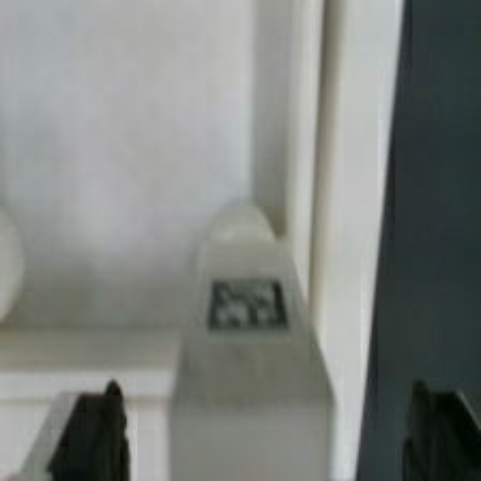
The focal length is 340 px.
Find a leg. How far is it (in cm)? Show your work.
Location: (254, 323)
Opposite edges: (185, 343), (314, 343)
Apparent size = 314 - 185 = 129 px
True size ≈ 3.1 cm
Distance from the camera = focal length × true size / apparent size = 340 × 3.1 / 129 = 8.2 cm
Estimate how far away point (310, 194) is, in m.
0.126
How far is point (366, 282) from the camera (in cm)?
13.4
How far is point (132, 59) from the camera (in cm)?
14.4
